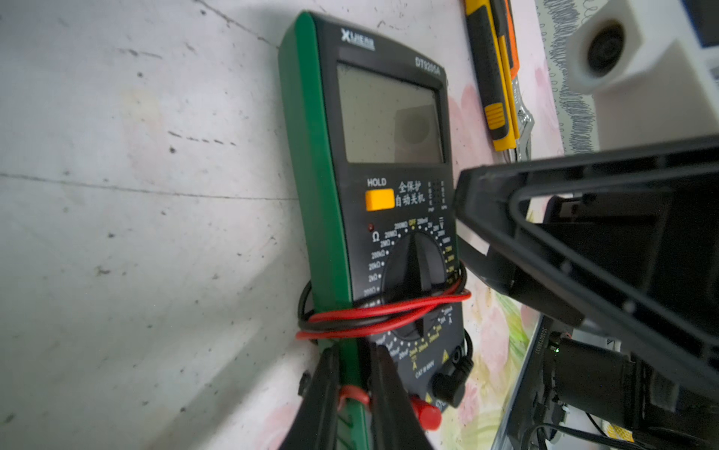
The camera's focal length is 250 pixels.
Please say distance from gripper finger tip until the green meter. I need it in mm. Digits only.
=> 97
